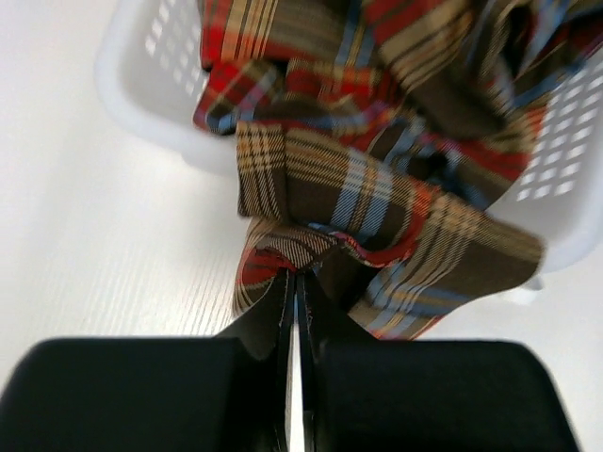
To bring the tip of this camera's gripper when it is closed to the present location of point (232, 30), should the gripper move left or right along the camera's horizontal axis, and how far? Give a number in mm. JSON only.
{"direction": "left", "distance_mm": 35}

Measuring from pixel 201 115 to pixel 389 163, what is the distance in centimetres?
9.7

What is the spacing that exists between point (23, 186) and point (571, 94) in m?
0.381

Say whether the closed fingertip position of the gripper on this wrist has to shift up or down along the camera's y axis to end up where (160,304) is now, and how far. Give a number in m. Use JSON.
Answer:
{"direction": "down", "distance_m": 0.036}

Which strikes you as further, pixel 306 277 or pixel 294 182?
pixel 294 182

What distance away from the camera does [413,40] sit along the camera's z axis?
0.576 feet

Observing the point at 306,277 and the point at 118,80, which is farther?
the point at 118,80

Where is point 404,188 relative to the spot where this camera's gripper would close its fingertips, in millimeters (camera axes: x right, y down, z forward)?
(45, -36, 5)

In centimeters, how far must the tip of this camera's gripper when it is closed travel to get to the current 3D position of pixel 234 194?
14.7

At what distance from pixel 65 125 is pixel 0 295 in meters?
0.138

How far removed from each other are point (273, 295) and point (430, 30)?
0.149 meters

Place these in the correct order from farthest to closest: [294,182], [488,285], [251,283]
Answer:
[488,285]
[294,182]
[251,283]

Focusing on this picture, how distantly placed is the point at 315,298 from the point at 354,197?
0.188ft

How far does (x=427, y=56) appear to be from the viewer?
177 millimetres

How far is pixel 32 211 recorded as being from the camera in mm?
279

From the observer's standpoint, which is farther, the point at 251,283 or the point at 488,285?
the point at 488,285

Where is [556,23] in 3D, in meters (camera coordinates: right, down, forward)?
(0.123, -0.100, 0.176)

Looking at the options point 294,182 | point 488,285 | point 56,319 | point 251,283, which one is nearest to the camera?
point 251,283

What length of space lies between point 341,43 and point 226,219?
0.477ft

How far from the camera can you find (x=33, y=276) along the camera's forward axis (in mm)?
272

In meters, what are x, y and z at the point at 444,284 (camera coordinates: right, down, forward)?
(0.067, 0.026, 0.175)

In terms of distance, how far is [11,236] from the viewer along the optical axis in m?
0.276

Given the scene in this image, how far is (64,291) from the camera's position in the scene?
271 mm

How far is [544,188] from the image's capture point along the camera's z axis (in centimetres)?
20.1

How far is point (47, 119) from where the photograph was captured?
11.35 inches

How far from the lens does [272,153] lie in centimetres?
14.8

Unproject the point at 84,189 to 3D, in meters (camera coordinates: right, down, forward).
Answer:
(-0.168, -0.031, 0.281)
